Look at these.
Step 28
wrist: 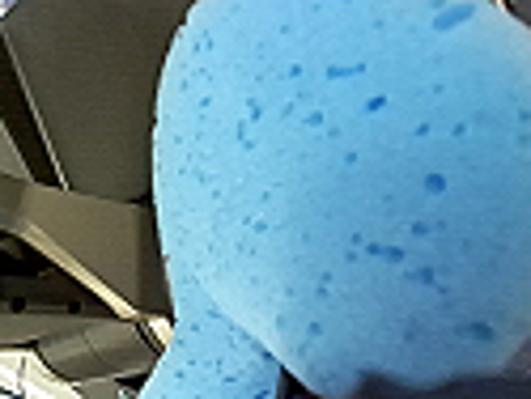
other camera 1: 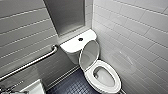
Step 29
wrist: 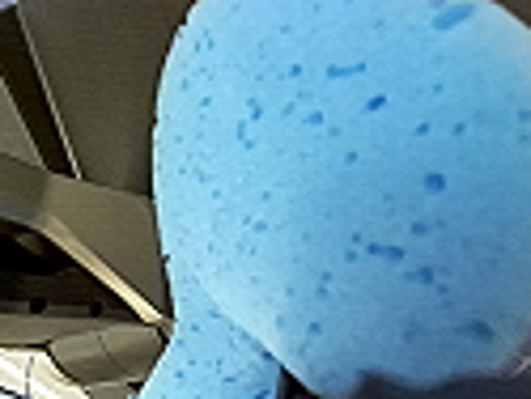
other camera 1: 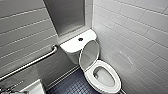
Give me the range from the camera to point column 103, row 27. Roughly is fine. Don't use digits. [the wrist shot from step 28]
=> thirty-four centimetres
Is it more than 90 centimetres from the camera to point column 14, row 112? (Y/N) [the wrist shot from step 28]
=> N
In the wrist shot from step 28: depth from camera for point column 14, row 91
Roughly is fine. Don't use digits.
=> thirty-nine centimetres
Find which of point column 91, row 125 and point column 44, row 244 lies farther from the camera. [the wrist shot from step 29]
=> point column 91, row 125
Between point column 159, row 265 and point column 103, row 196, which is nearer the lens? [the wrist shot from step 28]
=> point column 159, row 265
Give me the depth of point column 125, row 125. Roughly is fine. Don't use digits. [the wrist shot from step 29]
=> thirty-six centimetres
